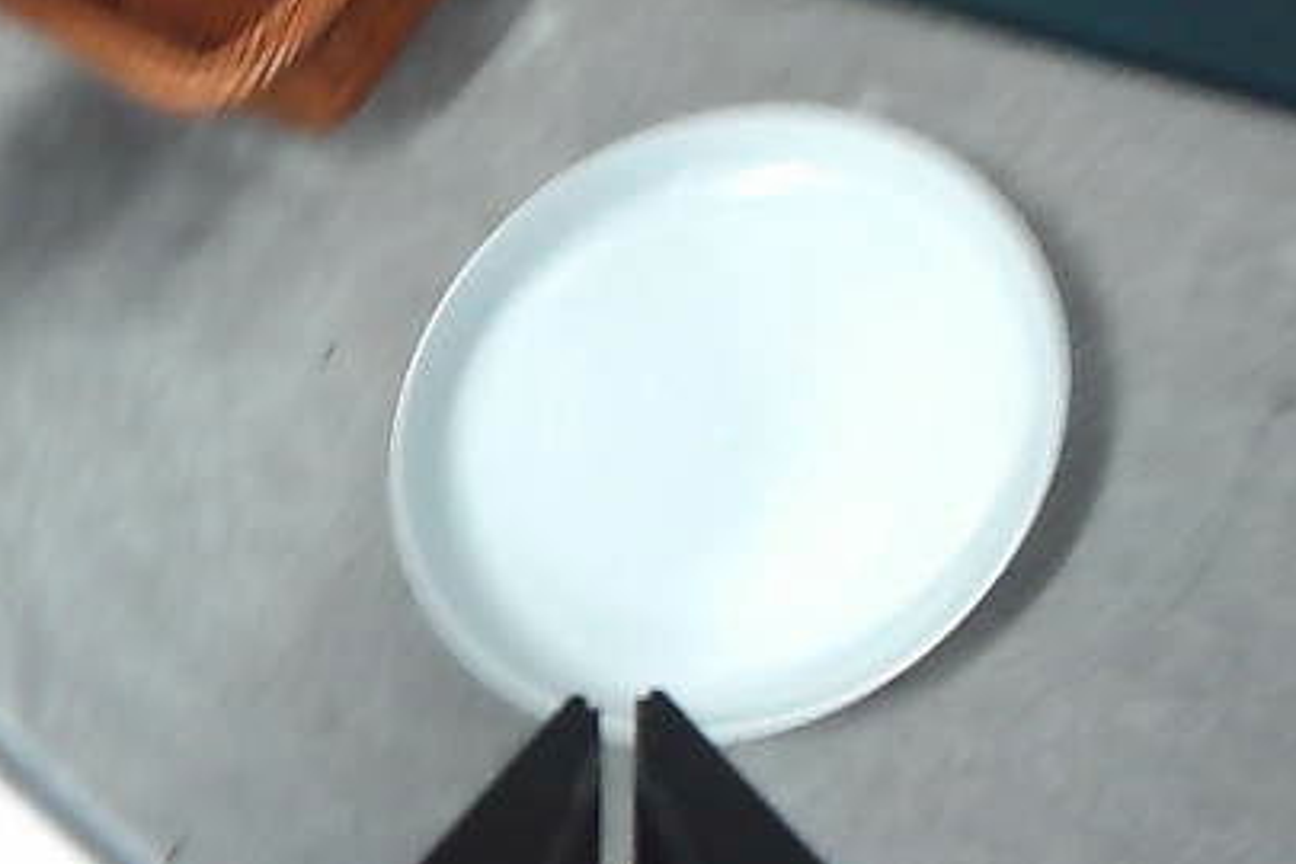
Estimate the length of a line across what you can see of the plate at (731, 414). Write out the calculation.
True size ≈ 18.5 cm
Edges: (406, 376), (1054, 460)
Apparent size = √((1054 − 406)² + (460 − 376)²) = 653 px
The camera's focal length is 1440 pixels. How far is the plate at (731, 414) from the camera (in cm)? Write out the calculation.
Distance from the camera = focal length × true size / apparent size = 1440 × 18.5 / 653 = 40.8 cm
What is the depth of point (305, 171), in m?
0.508
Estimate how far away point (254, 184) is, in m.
0.515
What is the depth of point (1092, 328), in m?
0.373
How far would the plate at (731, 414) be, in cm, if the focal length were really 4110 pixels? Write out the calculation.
Distance from the camera = focal length × true size / apparent size = 4110 × 18.5 / 653 = 116.4 cm
